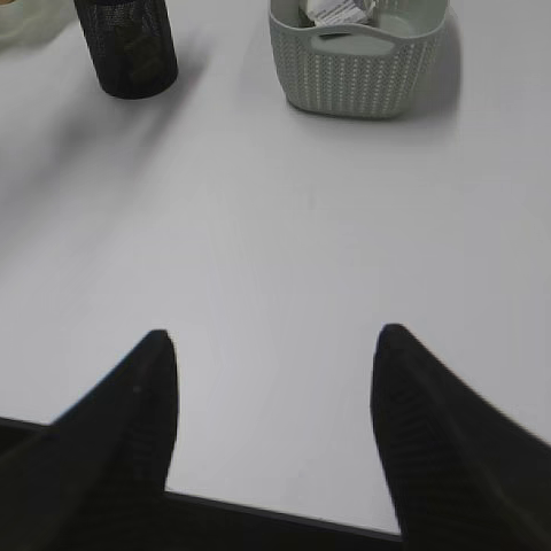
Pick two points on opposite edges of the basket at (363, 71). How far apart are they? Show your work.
Real size: about 13.4 cm
Edges: (274, 59), (434, 59)
Size in pixels = 434 - 274 = 160 px
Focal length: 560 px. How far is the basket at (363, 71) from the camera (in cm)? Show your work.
Depth = focal length * real size / size in pixels = 560 * 13.4 / 160 = 46.9 cm
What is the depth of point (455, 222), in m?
0.438
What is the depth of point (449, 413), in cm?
8.4
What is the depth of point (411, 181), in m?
0.465
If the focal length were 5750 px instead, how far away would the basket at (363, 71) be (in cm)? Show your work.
Depth = focal length * real size / size in pixels = 5750 * 13.4 / 160 = 481.6 cm
